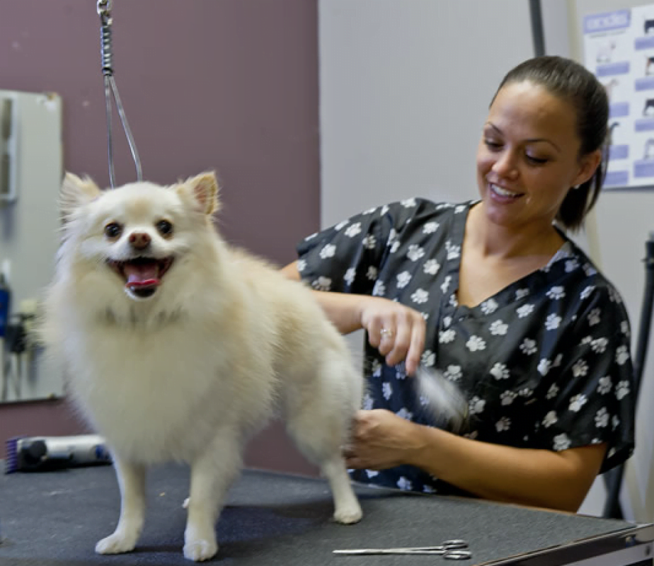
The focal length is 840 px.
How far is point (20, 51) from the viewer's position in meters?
2.08

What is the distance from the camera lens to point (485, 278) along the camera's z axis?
1518mm

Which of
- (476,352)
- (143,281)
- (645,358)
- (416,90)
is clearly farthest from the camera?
(416,90)

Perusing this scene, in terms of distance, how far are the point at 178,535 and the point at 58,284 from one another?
362 millimetres

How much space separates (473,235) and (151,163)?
43.3 inches

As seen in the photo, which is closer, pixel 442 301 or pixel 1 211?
pixel 442 301

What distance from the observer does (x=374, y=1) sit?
266 centimetres

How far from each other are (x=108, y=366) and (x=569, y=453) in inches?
31.3

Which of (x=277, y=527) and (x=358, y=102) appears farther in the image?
(x=358, y=102)

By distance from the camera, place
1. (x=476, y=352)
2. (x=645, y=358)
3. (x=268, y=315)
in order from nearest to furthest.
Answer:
(x=268, y=315), (x=476, y=352), (x=645, y=358)

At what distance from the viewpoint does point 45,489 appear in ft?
4.67

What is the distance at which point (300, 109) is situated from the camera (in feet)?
9.03

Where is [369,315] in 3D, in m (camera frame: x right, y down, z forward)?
(0.07, 0.05, 1.33)

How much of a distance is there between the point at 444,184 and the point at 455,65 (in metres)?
0.35

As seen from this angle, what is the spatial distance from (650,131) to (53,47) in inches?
59.2

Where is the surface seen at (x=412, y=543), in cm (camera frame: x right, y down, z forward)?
(11, 32, 103)

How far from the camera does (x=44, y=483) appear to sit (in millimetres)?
1471

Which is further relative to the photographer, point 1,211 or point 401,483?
point 1,211

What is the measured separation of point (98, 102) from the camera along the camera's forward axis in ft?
7.27

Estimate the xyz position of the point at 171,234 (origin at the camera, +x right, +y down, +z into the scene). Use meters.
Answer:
(-0.18, -0.06, 0.97)

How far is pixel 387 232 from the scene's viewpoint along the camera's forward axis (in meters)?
1.62

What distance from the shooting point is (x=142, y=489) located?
1051 mm

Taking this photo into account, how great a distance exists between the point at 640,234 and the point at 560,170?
0.73 metres
